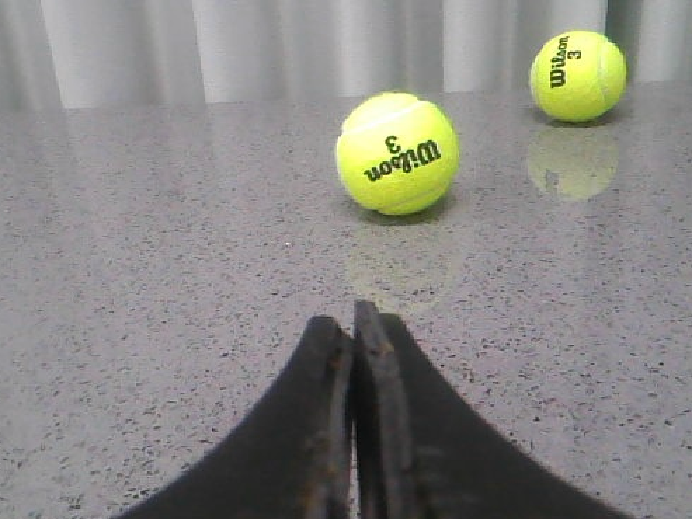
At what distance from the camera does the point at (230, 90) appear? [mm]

It's roughly 647 millimetres from the lens.

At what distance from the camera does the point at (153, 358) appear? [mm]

It's roughly 281 millimetres from the lens.

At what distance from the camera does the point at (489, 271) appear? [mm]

It's roughly 325 millimetres from the lens.

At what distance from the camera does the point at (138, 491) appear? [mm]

It's roughly 219 millimetres from the lens.

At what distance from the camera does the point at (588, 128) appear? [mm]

It's roughly 508 millimetres from the lens.

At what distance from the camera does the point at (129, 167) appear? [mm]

It's roughly 499 millimetres from the lens.

